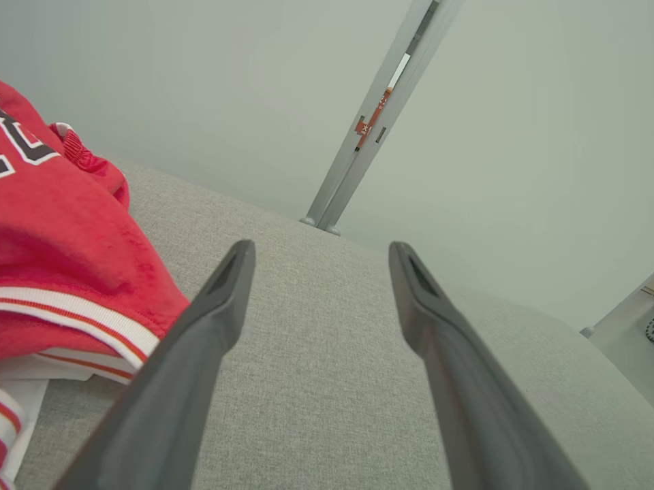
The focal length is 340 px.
> what depth is the surface at (238, 188) at
In millimetres, please. Format: JSON
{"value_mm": 745}
> Compute the depth of the surface at (55, 77) in camera coordinates. In millimetres, please. Format: JSON
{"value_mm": 583}
> Would you say the surface at (188, 400) or the surface at (72, 312) is farther from the camera? Format: JSON
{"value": "surface at (72, 312)"}
> Note to self: check how much farther the surface at (474, 155) is from the camera than the surface at (224, 390). In millimetres, please. Format: JSON
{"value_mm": 529}
> please estimate depth for the surface at (82, 86)
In millimetres, please. Format: JSON
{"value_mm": 598}
> How far do you reckon the surface at (82, 86) is from the surface at (55, 77) in millimetres? Format: JSON
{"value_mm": 51}
